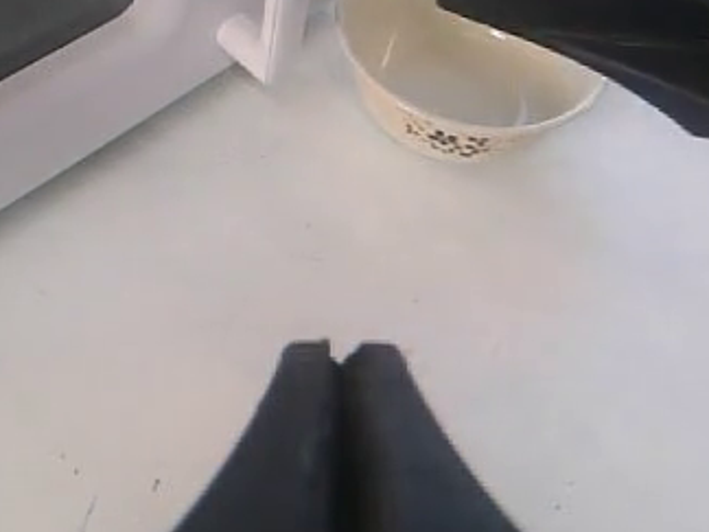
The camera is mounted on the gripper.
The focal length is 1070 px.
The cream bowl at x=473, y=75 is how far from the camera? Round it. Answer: Its depth is about 53 cm.
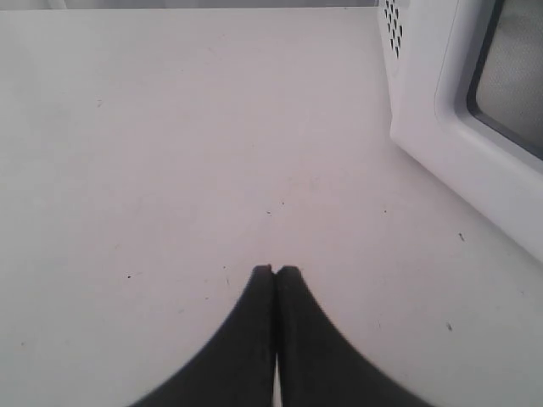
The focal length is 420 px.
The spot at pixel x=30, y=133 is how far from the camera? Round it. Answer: Its depth is about 41 cm.
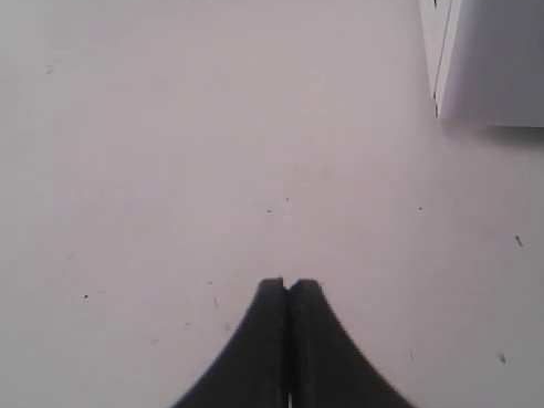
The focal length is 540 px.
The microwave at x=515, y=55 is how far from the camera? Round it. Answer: Its depth is about 29 cm.
